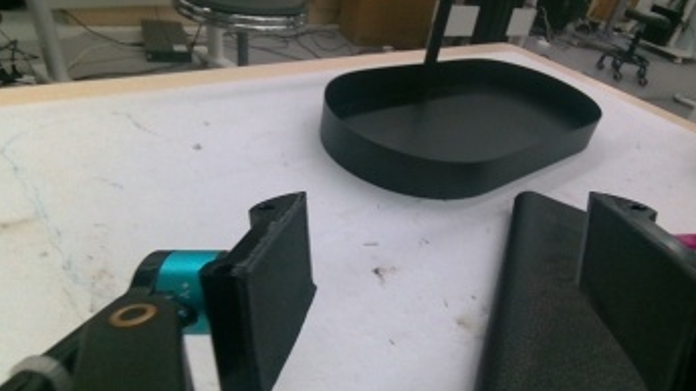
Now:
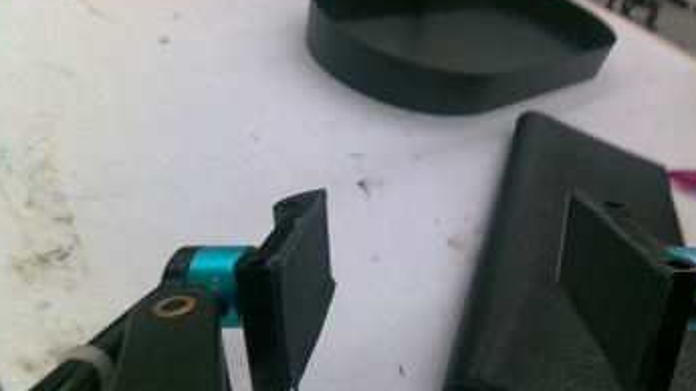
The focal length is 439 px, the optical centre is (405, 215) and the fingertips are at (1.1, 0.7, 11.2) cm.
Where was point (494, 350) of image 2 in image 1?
out of view
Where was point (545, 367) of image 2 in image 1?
out of view
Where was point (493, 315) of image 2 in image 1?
out of view
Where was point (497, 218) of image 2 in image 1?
[501, 294]
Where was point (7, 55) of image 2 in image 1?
[69, 173]
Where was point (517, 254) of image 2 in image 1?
[521, 332]
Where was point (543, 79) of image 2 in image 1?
[538, 157]
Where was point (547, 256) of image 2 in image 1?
[548, 334]
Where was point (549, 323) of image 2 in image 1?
out of view
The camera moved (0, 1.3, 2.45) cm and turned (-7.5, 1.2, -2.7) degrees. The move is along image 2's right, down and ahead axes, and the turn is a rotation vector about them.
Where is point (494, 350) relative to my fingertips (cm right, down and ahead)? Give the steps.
Same point in image 1: out of view, so can't triangulate
Depth ~ 14.5 cm
Right of the camera = (x - centre x) * depth / focal length = (494 - 405) * 14.5 / 439 = 2.9 cm
Down from the camera = (y - centre y) * depth / focal length = (350 - 215) * 14.5 / 439 = 4.5 cm
From the fingertips = (right, down, depth) - fingertips = (2.9, 4.5, 14.5) - (1.1, 0.7, 11.2) = (1.8, 3.8, 3.3) cm
Would the fingertips close on that exact spot? no
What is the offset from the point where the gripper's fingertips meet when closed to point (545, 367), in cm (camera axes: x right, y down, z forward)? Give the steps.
Same point in image 1: out of view, so can't triangulate
Depth ~ 14.5 cm
Right of the camera = (x - centre x) * depth / focal length = (545 - 405) * 14.5 / 439 = 4.6 cm
Down from the camera = (y - centre y) * depth / focal length = (367 - 215) * 14.5 / 439 = 5.0 cm
From the fingertips = (right, down, depth) - fingertips = (4.6, 5.0, 14.5) - (1.1, 0.7, 11.2) = (3.5, 4.3, 3.3) cm
Would the fingertips close on that exact spot? no
